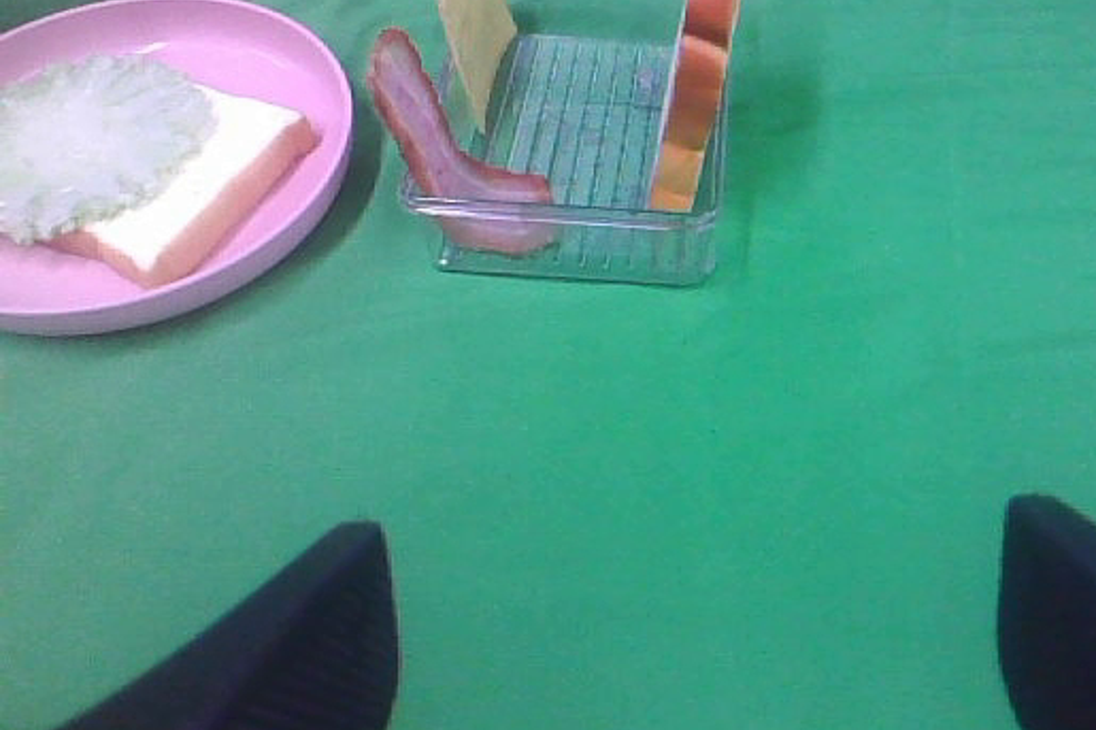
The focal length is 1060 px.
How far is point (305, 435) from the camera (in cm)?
41.2
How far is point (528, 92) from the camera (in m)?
0.545
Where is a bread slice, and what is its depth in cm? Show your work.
Position in the image: (158, 239)
Endpoints: (112, 265), (270, 104)
Size in pixels = √((270 − 112)² + (265 − 104)²) = 226 px
True size ≈ 10.3 cm
Depth = focal length × true size / size in pixels = 1060 × 10.3 / 226 = 48.3 cm
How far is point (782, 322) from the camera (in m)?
0.452
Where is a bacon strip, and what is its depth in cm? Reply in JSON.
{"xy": [447, 173], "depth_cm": 45.5}
